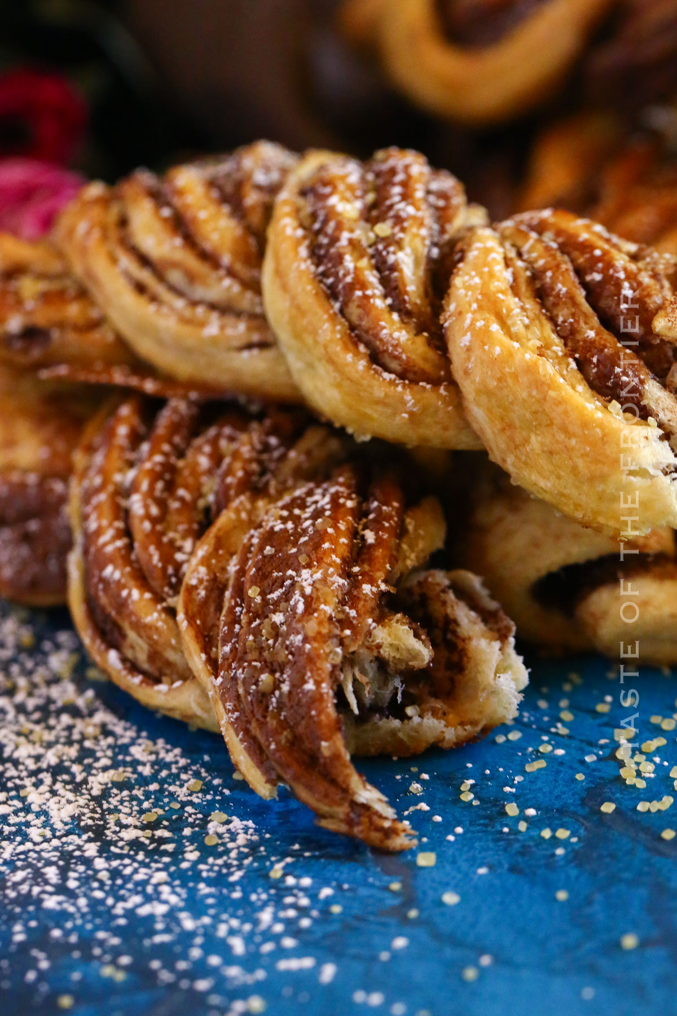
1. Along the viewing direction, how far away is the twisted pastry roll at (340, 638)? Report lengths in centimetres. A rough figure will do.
That's 20 centimetres.
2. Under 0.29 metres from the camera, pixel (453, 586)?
yes
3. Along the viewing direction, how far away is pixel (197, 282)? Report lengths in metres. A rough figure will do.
About 0.24 metres from the camera.
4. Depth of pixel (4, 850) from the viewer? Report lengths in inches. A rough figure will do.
Roughly 8 inches from the viewpoint.
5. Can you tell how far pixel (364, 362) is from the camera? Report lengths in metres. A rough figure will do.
The camera is 0.21 metres from pixel (364, 362).
